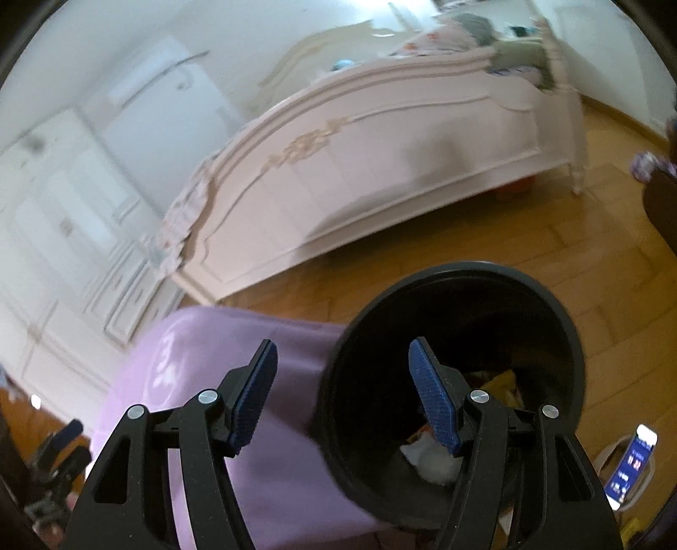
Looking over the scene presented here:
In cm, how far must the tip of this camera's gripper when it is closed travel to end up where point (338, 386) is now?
17.8

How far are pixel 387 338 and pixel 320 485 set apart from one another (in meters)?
0.210

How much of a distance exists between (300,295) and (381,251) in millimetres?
431

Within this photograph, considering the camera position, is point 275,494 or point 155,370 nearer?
point 275,494

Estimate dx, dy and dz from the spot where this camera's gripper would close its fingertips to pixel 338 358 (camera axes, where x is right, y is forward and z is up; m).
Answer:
(-0.004, 0.169, -0.055)

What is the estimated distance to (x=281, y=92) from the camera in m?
2.163

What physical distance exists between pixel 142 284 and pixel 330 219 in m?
1.995

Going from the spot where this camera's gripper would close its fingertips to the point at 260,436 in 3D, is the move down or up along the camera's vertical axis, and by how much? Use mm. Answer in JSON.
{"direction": "down", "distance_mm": 81}

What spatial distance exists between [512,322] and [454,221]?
816 mm

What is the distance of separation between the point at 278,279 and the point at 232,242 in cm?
44.1

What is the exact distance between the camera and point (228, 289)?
1300 mm

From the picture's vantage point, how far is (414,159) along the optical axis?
74.8 cm

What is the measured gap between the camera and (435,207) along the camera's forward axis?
0.865 m

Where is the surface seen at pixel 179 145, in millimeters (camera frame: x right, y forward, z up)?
(-1721, 2118, 1449)

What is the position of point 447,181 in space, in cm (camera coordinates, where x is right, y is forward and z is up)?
(35.9, 78.8, 33.8)

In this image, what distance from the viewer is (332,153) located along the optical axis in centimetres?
76.0

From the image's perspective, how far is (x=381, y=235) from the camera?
3.921 ft

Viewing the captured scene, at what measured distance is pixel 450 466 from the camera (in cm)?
27.1

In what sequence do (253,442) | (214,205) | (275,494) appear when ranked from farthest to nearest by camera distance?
(214,205) → (253,442) → (275,494)

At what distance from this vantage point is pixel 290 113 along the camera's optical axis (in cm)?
64.7

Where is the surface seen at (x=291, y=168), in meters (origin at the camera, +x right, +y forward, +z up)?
(-0.163, 0.800, 0.375)

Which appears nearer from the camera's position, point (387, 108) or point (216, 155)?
point (387, 108)

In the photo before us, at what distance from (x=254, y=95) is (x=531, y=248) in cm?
287.4

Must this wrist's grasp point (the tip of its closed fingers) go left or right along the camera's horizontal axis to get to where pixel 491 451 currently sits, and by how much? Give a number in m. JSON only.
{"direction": "right", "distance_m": 0.040}

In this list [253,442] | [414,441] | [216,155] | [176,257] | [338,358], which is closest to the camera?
[253,442]

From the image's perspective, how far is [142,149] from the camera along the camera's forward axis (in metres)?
1.876

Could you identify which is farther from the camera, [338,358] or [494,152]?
[494,152]
